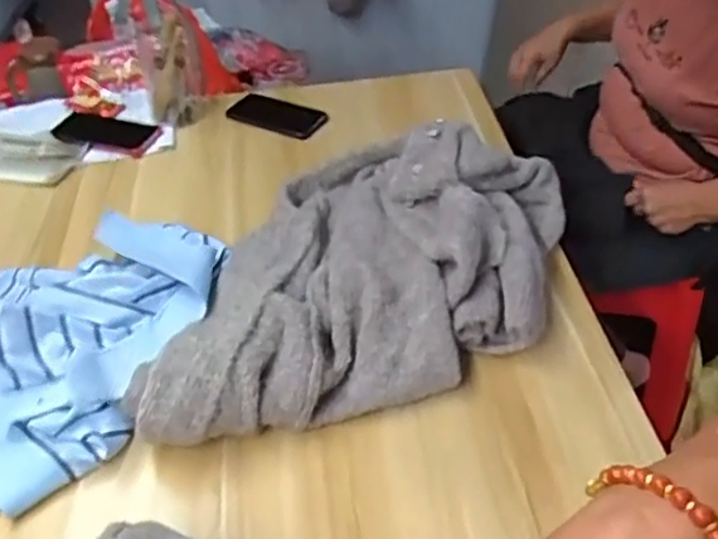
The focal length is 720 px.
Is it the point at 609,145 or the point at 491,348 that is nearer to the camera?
the point at 491,348

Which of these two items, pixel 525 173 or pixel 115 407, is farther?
pixel 525 173

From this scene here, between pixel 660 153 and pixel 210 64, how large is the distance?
0.77m

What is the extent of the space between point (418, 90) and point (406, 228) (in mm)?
400

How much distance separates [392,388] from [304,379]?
0.303ft

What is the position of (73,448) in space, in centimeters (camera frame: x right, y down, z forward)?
(-27.0, 17.0, 68.4)

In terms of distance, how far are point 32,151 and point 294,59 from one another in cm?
64.8

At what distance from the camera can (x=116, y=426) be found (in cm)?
70.1

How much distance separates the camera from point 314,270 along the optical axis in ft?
2.58

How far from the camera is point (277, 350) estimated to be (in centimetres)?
70.1

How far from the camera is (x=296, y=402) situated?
26.63 inches

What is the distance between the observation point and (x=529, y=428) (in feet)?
2.36

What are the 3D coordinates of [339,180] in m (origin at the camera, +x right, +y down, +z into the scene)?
(-0.027, -0.122, 0.993)

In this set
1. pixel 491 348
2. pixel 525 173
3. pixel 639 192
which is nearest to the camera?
pixel 491 348

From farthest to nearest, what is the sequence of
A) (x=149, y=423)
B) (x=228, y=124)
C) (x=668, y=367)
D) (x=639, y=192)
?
(x=668, y=367)
(x=228, y=124)
(x=639, y=192)
(x=149, y=423)

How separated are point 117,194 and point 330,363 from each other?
464 millimetres

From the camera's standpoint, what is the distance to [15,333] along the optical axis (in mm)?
712

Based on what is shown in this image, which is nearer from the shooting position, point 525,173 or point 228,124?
point 525,173

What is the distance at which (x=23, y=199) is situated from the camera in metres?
1.02

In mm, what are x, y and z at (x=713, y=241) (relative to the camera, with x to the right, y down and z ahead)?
(513, -41, 1047)

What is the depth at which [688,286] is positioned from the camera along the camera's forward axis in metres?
1.16

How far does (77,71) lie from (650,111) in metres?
0.94

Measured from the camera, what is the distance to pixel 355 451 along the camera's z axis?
677 mm
